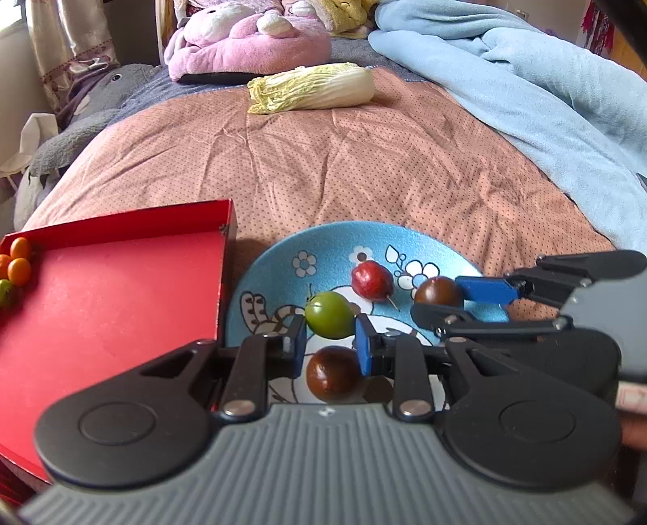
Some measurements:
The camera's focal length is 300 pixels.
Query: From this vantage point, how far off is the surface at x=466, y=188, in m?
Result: around 0.346 meters
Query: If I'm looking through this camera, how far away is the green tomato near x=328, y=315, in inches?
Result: around 5.7 inches
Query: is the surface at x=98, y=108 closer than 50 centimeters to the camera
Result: no
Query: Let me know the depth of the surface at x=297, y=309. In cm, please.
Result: around 22.7 centimeters
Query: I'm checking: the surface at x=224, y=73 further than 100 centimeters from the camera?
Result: no
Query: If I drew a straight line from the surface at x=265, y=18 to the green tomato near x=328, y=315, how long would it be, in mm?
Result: around 550 millimeters
